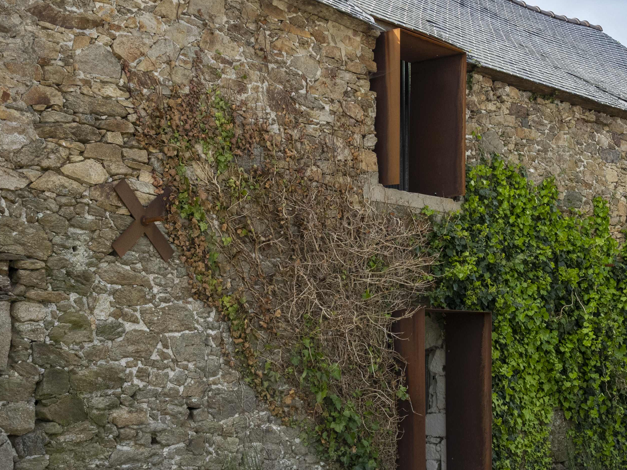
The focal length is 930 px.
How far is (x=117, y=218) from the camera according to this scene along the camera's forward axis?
5947 mm

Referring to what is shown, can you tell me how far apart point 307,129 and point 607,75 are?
5.82m

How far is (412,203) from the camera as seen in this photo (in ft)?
26.1

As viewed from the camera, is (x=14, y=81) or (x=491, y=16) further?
(x=491, y=16)

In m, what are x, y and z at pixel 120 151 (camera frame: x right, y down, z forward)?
(-1.21, -0.53, 6.03)

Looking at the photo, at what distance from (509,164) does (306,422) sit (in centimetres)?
344

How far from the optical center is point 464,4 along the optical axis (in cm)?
1085

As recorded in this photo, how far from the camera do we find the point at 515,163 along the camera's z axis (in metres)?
8.89

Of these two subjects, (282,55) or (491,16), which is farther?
(491,16)

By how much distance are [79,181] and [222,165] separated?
1.10m

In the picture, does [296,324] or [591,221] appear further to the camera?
[591,221]

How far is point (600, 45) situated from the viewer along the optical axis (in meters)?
13.3

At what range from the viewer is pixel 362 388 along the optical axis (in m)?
7.27

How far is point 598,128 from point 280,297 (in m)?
4.84

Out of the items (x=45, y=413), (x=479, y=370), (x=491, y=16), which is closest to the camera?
(x=45, y=413)

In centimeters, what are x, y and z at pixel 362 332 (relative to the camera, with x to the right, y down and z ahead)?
(39, 76, 727)

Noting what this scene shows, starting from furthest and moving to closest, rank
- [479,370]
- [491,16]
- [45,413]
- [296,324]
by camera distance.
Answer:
1. [491,16]
2. [479,370]
3. [296,324]
4. [45,413]

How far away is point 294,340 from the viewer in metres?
6.82

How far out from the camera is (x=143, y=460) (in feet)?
19.3

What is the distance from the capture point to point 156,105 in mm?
6223

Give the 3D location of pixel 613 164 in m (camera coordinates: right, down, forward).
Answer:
(3.30, -0.77, 10.07)

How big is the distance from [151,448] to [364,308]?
210 centimetres

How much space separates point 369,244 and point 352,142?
0.86 m
